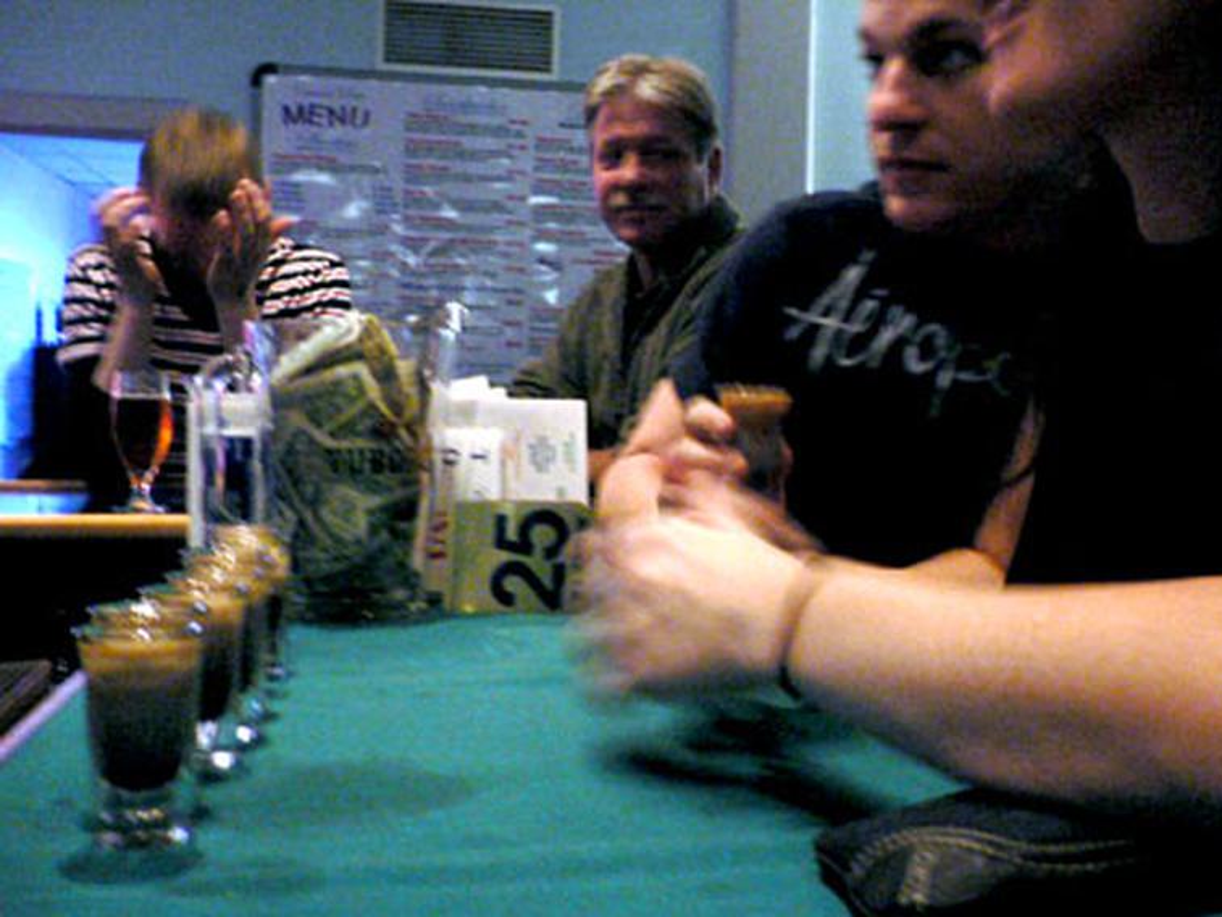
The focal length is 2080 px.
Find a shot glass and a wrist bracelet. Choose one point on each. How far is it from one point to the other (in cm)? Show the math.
Shot glass: pixel (141, 725), depth ≈ 99.6 cm
Wrist bracelet: pixel (795, 615), depth ≈ 98.5 cm
Difference across the image ≈ 31.8 cm
Depth difference = 99.6 − 98.5 = 1.1 cm
Straight-line distance = √(difference across the image² + depth difference²) = √(31.8² + 1.1²) = 31.8 cm
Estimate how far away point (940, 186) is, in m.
1.43
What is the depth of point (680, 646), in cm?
102.6
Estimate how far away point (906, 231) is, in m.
1.46
